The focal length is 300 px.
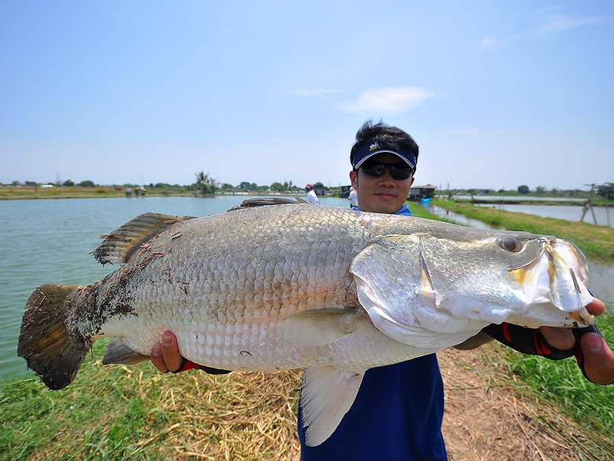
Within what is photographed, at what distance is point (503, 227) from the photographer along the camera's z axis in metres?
19.7

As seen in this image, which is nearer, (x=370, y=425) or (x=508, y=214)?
(x=370, y=425)

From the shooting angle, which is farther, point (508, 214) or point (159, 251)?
point (508, 214)

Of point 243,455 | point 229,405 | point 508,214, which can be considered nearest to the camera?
point 243,455

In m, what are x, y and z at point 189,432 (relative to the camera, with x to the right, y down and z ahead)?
(-1.16, 1.99, 2.94)

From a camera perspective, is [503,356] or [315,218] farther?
[503,356]

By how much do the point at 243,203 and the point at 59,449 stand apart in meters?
3.06

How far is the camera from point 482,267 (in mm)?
1330

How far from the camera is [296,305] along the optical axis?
1513mm

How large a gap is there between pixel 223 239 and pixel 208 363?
27.1 inches

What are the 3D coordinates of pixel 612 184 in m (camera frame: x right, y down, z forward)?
(28.23, -4.22, 27.63)

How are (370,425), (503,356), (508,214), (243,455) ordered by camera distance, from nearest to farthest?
1. (370,425)
2. (243,455)
3. (503,356)
4. (508,214)

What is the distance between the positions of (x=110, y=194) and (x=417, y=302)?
84.2 meters

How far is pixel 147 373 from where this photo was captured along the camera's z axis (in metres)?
4.02

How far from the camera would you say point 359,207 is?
264cm

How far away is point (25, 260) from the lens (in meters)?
11.4

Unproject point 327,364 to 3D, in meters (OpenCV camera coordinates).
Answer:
(0.11, 0.68, 1.52)

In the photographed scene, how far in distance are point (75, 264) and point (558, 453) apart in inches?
520

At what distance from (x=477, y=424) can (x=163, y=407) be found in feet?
10.8

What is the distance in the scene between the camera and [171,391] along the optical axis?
3.54m

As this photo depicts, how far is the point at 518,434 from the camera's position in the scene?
2.81 meters

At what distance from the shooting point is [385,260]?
1.47 m

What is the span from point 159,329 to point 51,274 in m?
10.8
